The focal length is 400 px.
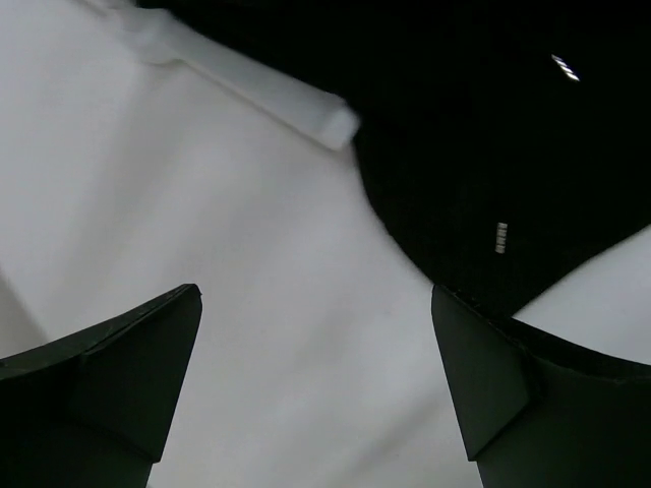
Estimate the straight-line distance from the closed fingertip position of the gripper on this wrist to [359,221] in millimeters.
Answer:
131

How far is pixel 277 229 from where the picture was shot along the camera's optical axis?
297 millimetres

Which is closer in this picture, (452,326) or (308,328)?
(452,326)

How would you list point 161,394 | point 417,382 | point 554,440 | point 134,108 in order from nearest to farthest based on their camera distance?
point 554,440, point 161,394, point 417,382, point 134,108

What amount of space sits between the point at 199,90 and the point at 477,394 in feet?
1.014

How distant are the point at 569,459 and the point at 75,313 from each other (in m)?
0.438

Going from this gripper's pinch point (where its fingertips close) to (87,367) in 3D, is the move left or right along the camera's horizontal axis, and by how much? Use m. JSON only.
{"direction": "left", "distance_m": 0.044}

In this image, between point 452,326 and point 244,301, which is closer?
point 452,326

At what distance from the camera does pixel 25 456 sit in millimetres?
66

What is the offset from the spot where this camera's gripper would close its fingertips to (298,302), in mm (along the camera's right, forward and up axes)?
(-16, 143, -25)

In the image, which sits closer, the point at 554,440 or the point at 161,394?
the point at 554,440

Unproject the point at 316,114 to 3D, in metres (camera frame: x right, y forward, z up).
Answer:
(-0.008, 0.277, 0.092)

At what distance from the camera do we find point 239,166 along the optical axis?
30.9 cm

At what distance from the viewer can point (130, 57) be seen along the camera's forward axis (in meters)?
0.354

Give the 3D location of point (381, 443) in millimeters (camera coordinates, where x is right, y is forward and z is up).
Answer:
(37, 271, -135)

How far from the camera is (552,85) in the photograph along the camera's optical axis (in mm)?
217

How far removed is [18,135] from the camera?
1.385 feet

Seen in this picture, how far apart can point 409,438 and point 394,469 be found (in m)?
0.026

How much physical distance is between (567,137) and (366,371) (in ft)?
0.616

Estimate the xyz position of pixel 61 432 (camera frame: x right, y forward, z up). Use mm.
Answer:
(-50, 73, -35)

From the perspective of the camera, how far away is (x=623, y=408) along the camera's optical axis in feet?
0.175

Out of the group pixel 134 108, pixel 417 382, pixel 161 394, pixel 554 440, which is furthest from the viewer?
pixel 134 108

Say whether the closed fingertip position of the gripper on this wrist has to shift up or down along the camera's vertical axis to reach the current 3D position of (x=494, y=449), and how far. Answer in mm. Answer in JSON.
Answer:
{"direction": "down", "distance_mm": 32}

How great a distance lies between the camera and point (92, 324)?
384mm

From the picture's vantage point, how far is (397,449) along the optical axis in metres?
0.267

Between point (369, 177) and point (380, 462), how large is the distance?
0.638 ft

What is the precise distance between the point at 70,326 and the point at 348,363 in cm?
29.6
